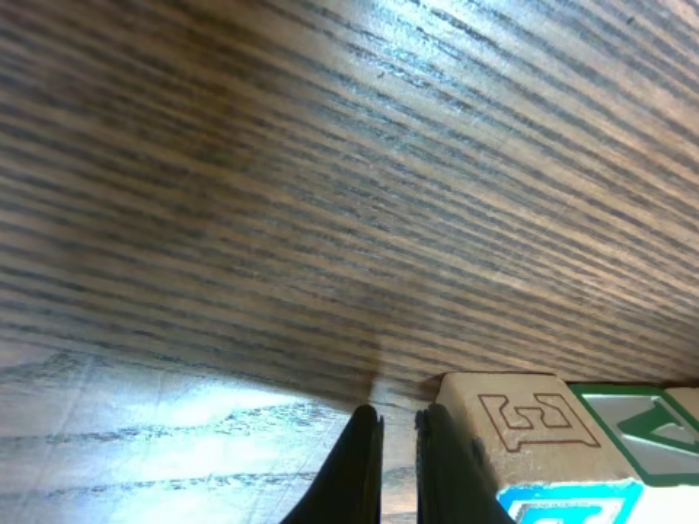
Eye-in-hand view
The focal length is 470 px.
distance from camera to the spot at 590,70 in m?

Close to 0.08 m.

How far does the camera sit from the spot at 360,361 in m?

0.10 m from the camera.

Estimate, in the real 3D scene, the distance from the spot at 427,227 to the spot at 647,189. I need it in m.

It's about 0.05 m.

What distance is the spot at 427,227 from the camera at in m?

Roughly 0.09 m from the viewpoint.

what is distance of the spot at 647,189 to the camera
I need it in m.

The depth is 0.09 m.

Compute the depth of the spot at 191,114 in camera coordinates. I need it in m.

It's about 0.07 m away.

What's the distance to the spot at 679,117 from the camera position in m?

Roughly 0.08 m from the viewpoint.

